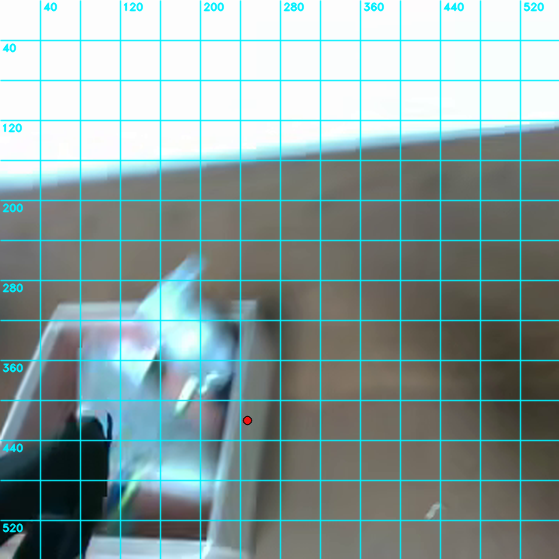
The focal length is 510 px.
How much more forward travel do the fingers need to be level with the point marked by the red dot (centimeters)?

25.7 cm

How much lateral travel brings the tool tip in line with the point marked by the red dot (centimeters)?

left: 8.7 cm

